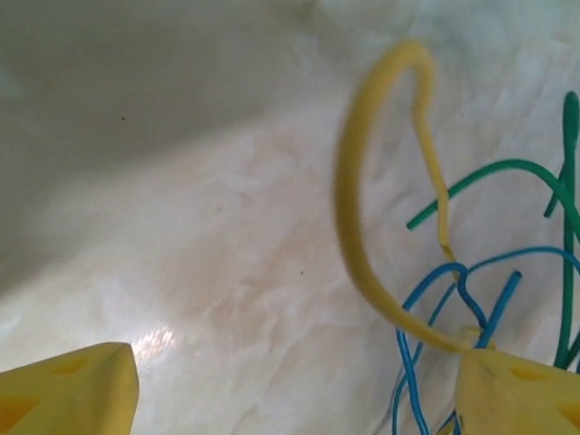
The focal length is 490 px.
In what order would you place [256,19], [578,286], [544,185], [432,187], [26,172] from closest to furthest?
[26,172] < [256,19] < [432,187] < [544,185] < [578,286]

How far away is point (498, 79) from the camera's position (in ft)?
0.68

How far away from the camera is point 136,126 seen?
0.12 metres

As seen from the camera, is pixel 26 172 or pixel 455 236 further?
pixel 455 236

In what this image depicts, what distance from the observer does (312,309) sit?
16.6 cm

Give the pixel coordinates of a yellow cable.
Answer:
(354, 224)

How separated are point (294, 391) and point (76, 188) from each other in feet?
0.33

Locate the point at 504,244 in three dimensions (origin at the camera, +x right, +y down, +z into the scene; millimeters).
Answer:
(105, 13, 239)

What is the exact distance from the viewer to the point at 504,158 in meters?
0.22

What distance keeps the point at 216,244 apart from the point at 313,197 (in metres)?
0.04

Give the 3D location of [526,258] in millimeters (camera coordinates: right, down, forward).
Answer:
(124, 21, 255)

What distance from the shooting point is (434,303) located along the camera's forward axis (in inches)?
8.30

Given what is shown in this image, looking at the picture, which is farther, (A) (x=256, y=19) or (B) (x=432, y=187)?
(B) (x=432, y=187)

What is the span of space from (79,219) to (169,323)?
38mm

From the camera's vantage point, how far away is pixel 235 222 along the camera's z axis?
141 mm

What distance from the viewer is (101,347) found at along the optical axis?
0.09 metres

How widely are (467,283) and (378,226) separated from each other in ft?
0.23

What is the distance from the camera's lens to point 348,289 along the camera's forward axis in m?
0.18
